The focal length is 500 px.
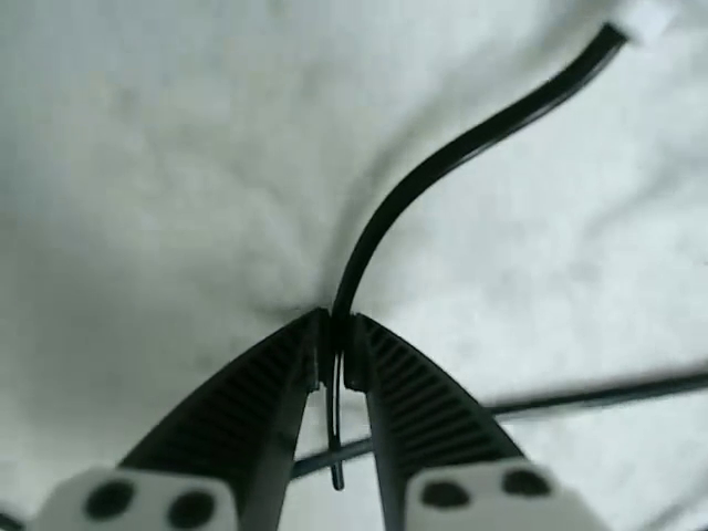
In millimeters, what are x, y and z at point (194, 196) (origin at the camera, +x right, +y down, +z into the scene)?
(-35, -14, 115)

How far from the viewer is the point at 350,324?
0.123 m

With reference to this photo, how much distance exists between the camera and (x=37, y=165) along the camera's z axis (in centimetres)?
11.4

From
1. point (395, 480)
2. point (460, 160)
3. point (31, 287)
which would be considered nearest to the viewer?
point (395, 480)

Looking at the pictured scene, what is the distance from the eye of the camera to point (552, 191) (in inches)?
4.33

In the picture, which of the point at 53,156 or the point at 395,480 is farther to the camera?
the point at 53,156

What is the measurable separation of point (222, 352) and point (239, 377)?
0.097ft

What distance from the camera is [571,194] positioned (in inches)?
4.33

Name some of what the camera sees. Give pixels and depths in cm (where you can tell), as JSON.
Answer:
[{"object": "white plug", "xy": [642, 17], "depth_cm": 9.5}, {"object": "thin black cord", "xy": [441, 165]}]

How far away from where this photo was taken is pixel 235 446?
8.7cm

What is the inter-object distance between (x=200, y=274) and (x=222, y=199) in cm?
2.0

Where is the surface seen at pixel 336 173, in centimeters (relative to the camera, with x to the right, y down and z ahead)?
(-0.2, -1.9, 11.2)

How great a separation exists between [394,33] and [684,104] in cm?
6.0

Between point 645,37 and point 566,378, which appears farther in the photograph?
point 566,378

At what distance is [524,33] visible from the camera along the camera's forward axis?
0.098 metres

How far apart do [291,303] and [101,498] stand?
0.061 metres

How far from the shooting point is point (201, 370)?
134 millimetres

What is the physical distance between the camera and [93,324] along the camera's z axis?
129 mm
